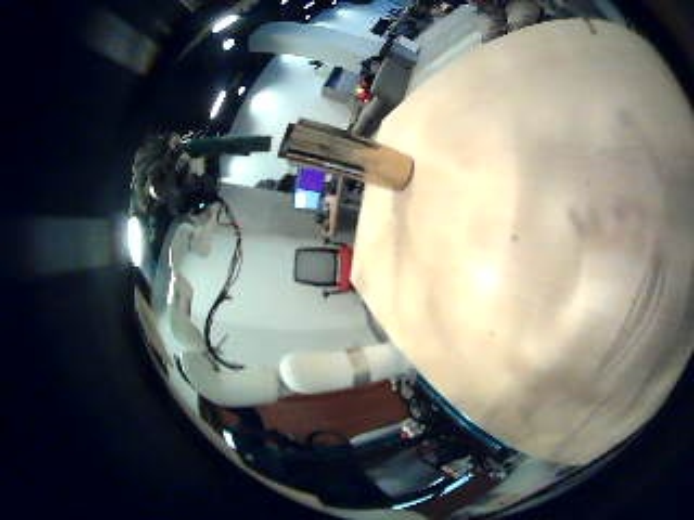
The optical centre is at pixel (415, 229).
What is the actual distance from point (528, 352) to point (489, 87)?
42.3cm

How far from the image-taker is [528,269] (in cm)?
16.3

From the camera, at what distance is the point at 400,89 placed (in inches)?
83.47

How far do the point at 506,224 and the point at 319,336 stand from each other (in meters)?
2.101

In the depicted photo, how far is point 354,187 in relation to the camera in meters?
1.785

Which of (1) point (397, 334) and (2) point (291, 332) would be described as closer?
(1) point (397, 334)

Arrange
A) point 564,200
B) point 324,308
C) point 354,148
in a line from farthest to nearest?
point 324,308
point 354,148
point 564,200

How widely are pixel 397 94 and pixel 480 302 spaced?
299.0 cm

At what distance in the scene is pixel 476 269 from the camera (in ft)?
0.723

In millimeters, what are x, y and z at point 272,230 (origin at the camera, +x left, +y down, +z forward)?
(2099, 25, 1862)

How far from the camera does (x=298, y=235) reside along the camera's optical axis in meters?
2.100

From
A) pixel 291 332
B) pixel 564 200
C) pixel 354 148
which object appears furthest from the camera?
pixel 291 332

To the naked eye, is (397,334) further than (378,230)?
No

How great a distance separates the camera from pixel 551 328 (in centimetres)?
12.4

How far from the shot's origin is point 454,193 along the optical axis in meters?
0.274

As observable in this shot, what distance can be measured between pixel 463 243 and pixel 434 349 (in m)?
0.199

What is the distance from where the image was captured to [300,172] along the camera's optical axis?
155.7 centimetres

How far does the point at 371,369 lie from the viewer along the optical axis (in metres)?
0.297

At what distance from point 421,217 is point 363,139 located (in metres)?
0.213

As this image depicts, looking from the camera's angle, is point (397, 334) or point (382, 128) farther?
point (382, 128)

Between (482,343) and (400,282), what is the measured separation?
0.735 ft

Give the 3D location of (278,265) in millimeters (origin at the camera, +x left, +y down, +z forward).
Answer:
(1825, 481, 1707)

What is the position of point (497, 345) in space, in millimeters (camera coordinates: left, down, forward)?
(-105, 152, 169)
